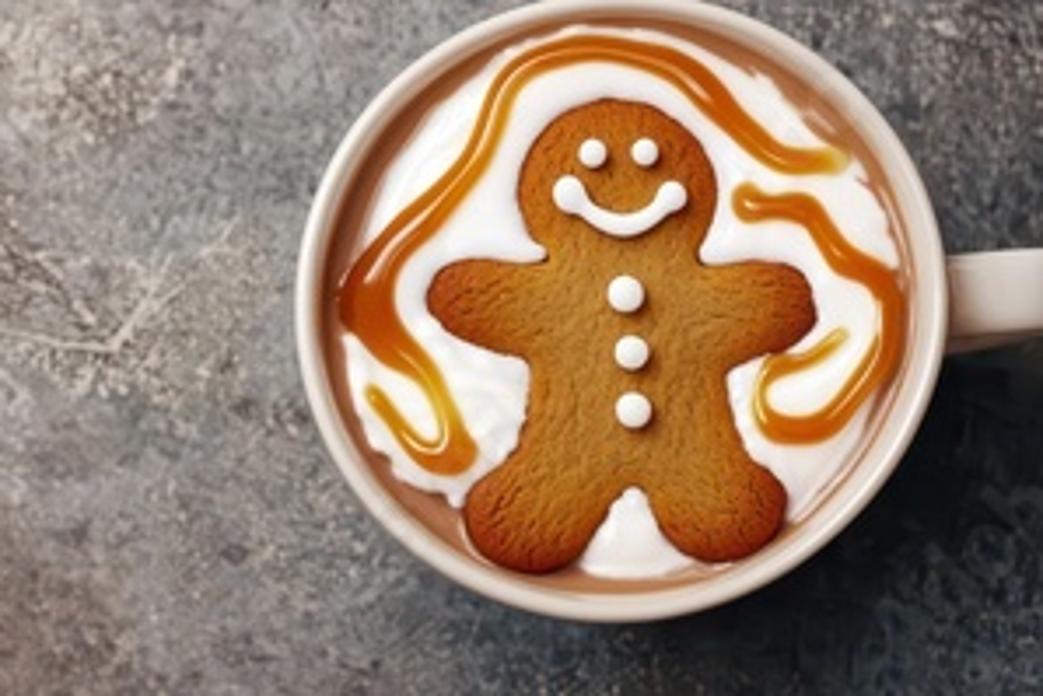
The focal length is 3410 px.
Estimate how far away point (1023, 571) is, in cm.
58.2
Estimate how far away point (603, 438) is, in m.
0.51
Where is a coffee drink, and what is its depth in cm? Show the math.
Pixel: (614, 302)
Edges: (334, 393), (894, 211)
Span in the image = √((894 - 334)² + (393 - 211)²) = 589 px
Actual span ≈ 8.8 cm
Depth = focal length · actual span / span in the image = 3410 · 8.8 / 589 = 50.9 cm
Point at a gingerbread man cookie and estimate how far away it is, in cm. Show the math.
Pixel: (624, 348)
Edges: (582, 550), (617, 103)
Span in the image = √((617 - 582)² + (550 - 103)²) = 448 px
Actual span ≈ 6.7 cm
Depth = focal length · actual span / span in the image = 3410 · 6.7 / 448 = 51.0 cm
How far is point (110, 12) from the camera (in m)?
0.59
